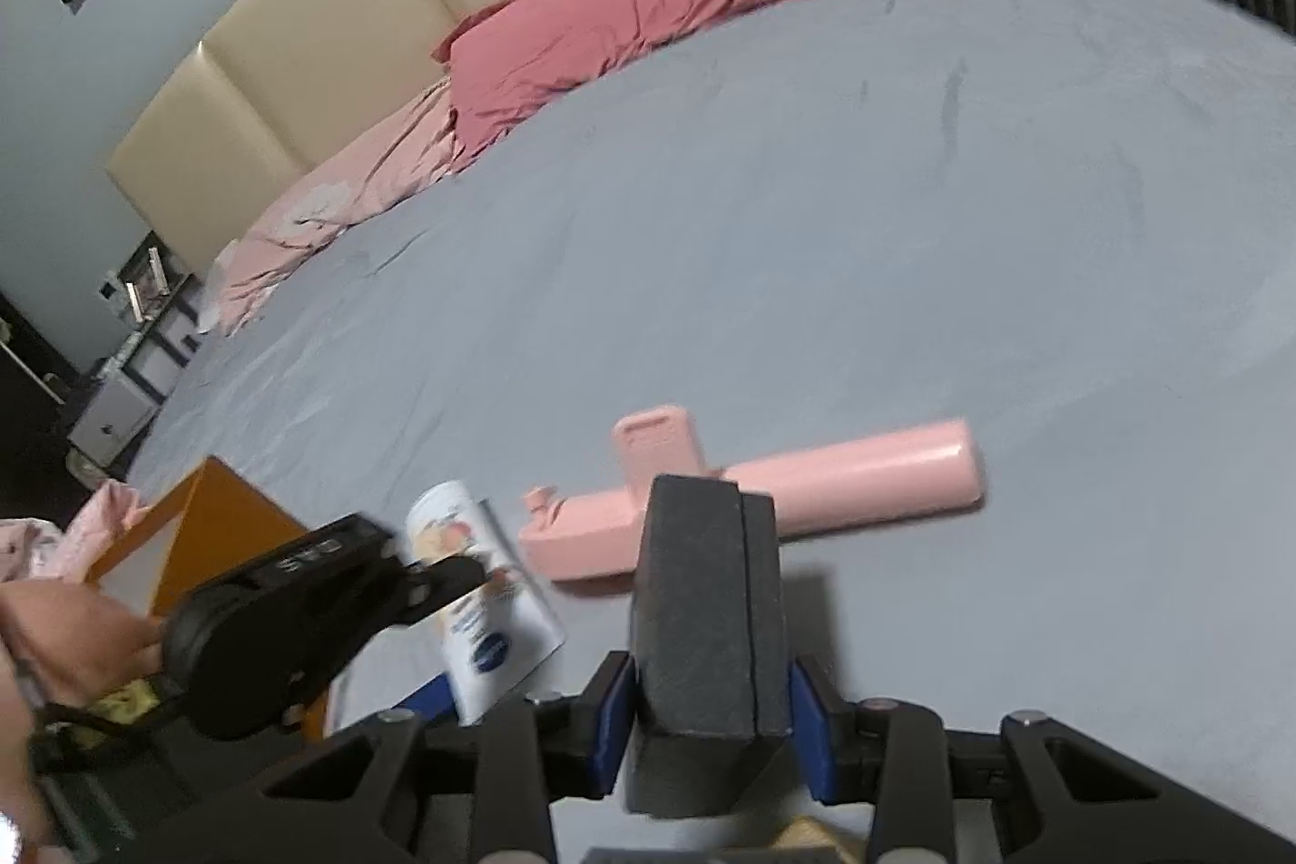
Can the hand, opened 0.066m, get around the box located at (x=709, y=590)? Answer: Yes.
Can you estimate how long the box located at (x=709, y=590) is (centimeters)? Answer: 7.9
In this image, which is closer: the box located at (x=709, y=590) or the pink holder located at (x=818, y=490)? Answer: box
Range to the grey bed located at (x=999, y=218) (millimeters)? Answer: 295
